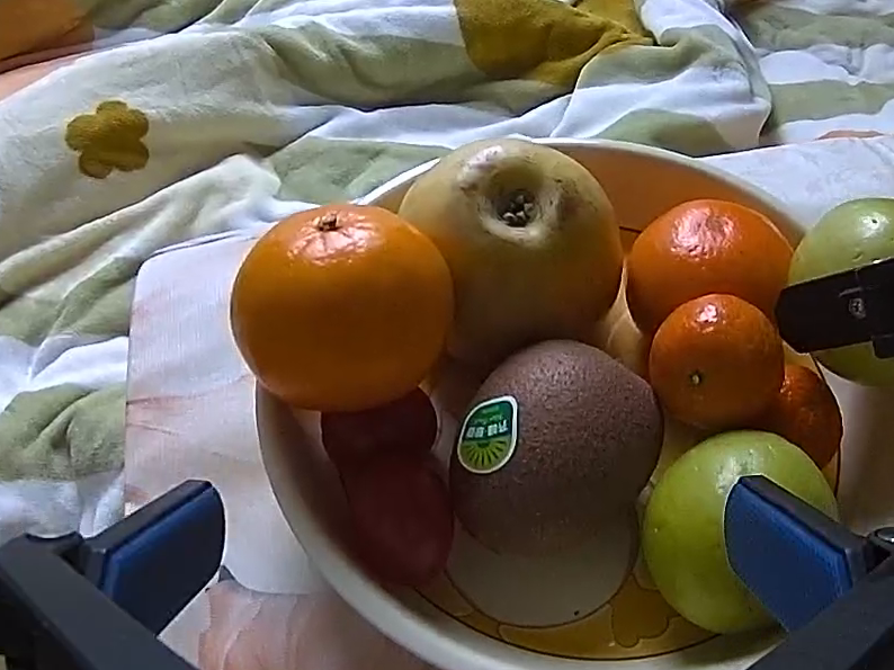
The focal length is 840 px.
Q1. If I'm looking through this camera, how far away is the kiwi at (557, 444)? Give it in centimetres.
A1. 20.4 centimetres, roughly.

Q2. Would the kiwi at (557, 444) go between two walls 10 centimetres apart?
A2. Yep

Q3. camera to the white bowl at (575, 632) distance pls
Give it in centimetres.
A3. I'd say 21.0 centimetres.

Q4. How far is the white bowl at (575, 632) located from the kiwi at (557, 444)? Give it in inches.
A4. Looks like 2.1 inches.

